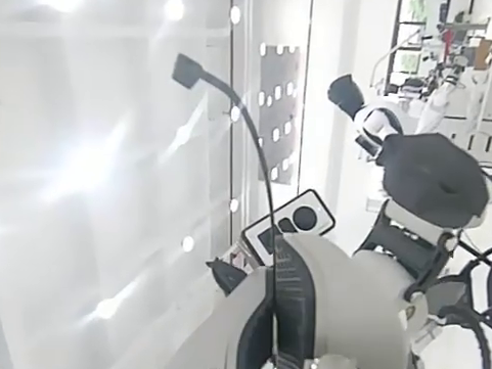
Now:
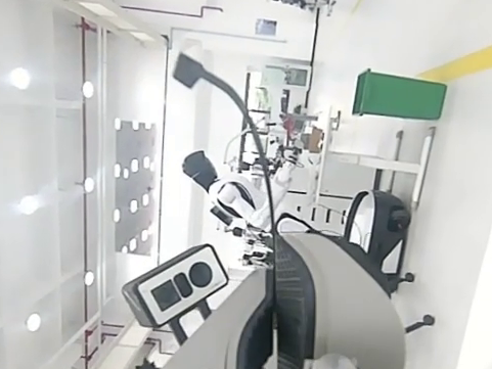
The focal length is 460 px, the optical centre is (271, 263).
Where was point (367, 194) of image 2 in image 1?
out of view
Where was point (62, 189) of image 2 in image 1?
[212, 119]
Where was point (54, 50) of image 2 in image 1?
out of view
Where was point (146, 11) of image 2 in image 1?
out of view
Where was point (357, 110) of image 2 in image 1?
out of view
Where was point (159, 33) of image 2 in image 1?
out of view
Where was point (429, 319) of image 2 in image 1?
out of view
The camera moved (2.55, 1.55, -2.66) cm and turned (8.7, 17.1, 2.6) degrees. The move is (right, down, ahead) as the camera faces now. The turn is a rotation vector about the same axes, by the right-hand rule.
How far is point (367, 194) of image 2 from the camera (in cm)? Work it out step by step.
Match in image 1: out of view, so can't triangulate
Depth ≈ 301.3 cm
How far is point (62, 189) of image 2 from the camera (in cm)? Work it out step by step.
Match in image 1: (212, 119)
Lens distortion: small
Without the rotation = (212, 119) rotated by (-8.7, -17.1, -2.6) degrees = (62, 190)
Parallax in y = 190 - 189 = 1 px, too small to triangulate
Depth ≈ 667.8 cm
